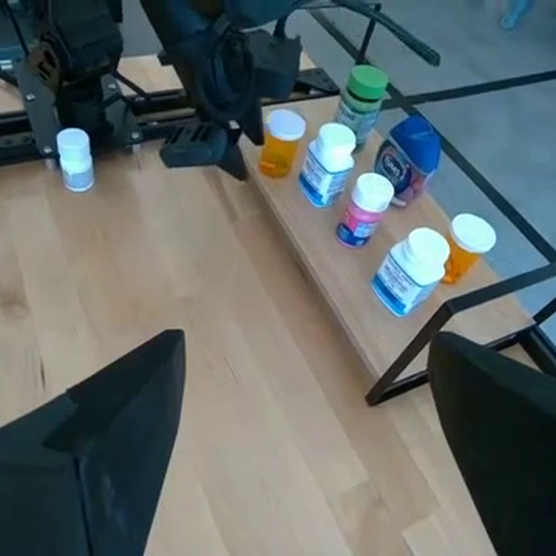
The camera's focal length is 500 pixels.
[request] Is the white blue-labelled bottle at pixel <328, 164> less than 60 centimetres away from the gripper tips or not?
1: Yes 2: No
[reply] 1: Yes
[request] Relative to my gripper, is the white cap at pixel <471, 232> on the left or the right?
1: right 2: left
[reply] 1: right
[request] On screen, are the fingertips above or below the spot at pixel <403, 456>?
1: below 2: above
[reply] 2: above
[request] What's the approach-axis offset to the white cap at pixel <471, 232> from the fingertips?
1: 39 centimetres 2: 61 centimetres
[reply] 1: 39 centimetres
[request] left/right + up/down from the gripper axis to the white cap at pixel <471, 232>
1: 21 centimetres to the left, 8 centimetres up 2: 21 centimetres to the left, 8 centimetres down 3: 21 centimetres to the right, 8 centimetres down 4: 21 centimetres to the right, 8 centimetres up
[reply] 3: 21 centimetres to the right, 8 centimetres down
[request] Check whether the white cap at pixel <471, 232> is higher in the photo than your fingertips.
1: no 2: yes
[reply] 2: yes
